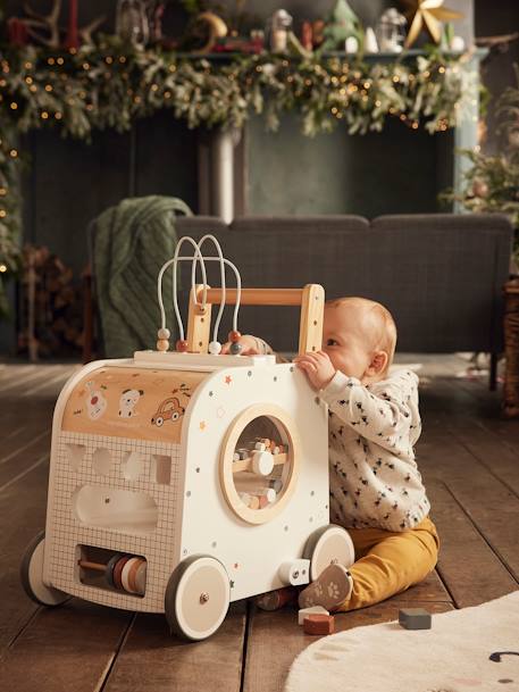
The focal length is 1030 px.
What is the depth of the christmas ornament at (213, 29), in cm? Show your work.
Edges: (208, 11), (208, 53)
True span ≈ 29.3 cm
Span in pixels = 53 − 11 = 42 px
Distance = focal length × true span / span in pixels = 1030 × 29.3 / 42 = 718.5 cm
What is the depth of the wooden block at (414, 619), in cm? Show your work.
Edges: (397, 620), (431, 620)
True span ≈ 5.2 cm
Span in pixels = 431 − 397 = 34 px
Distance = focal length × true span / span in pixels = 1030 × 5.2 / 34 = 157.5 cm
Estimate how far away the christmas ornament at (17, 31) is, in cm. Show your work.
Edges: (17, 17), (17, 45)
True span ≈ 19.4 cm
Span in pixels = 45 − 17 = 28 px
Distance = focal length × true span / span in pixels = 1030 × 19.4 / 28 = 713.6 cm
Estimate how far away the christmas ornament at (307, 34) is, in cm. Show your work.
Edges: (307, 21), (308, 51)
True span ≈ 20.9 cm
Span in pixels = √((308 − 307)² + (51 − 21)²) = 30 px
Distance = focal length × true span / span in pixels = 1030 × 20.9 / 30 = 717.6 cm
